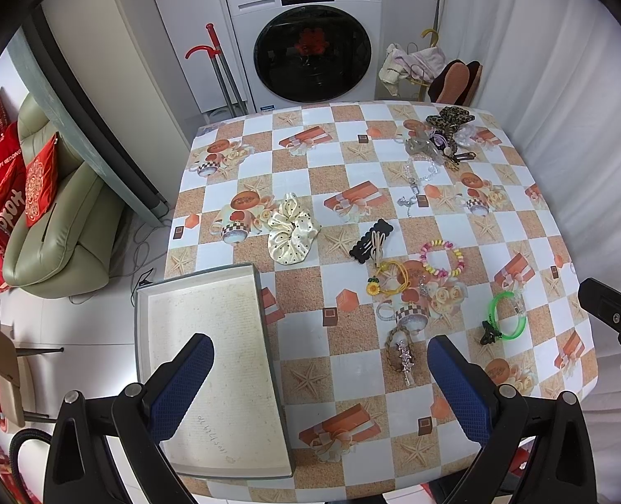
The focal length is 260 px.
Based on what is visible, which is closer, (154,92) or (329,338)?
(329,338)

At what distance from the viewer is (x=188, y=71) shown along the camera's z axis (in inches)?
31.75

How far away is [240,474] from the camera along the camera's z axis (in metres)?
0.237

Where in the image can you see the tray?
(217, 369)

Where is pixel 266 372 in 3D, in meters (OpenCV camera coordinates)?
(-0.060, 0.158, 0.306)

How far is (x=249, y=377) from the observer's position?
0.304 meters

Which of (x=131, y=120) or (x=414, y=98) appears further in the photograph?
(x=414, y=98)

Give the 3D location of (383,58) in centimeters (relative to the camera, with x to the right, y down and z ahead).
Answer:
(31.1, -86.3, 85.5)

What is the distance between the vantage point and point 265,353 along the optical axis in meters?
0.298

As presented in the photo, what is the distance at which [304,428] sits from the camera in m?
0.273

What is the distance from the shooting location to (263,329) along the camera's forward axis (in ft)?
1.013

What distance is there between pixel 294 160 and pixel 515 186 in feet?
1.553

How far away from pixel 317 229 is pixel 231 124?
0.369 metres

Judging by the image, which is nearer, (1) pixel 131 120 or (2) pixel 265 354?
(2) pixel 265 354

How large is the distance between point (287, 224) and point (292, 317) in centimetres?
13.6

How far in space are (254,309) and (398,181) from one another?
1.047 ft

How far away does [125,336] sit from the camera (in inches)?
35.59

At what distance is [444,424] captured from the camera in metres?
0.251
